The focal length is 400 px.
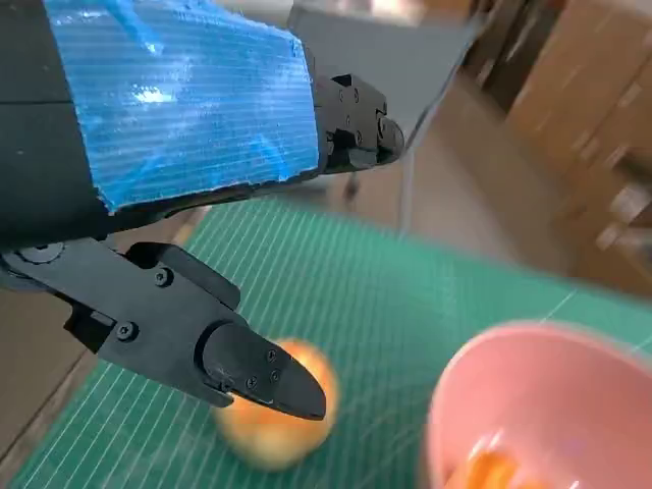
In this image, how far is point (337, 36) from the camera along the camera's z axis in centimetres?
77.6

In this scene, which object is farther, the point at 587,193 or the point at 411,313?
the point at 587,193

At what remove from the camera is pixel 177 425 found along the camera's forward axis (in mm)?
258

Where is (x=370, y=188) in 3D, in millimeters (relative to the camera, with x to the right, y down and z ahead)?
(192, -245, 1683)

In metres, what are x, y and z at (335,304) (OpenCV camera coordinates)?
(0.010, 0.051, 0.359)

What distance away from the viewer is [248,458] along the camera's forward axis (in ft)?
0.810

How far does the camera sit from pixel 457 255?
44.5 centimetres

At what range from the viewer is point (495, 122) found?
221.2 cm

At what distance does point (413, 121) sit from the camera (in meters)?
0.947

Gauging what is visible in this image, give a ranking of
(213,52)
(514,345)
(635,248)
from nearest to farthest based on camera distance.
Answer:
1. (213,52)
2. (514,345)
3. (635,248)

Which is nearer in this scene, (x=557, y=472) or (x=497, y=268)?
(x=557, y=472)

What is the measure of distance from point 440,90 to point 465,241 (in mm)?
700

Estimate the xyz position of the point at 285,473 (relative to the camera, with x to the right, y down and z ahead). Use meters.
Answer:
(-0.025, 0.143, 0.250)

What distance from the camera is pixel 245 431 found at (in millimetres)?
239

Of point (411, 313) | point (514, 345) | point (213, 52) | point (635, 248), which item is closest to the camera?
point (213, 52)

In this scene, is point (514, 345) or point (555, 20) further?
point (555, 20)

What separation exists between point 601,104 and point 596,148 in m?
0.175

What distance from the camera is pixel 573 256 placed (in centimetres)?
151.0

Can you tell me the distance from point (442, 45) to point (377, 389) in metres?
0.755

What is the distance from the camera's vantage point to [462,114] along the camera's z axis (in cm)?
225.3

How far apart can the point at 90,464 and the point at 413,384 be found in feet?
0.737

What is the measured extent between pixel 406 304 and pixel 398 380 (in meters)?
0.082

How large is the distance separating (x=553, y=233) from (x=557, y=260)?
16.6cm
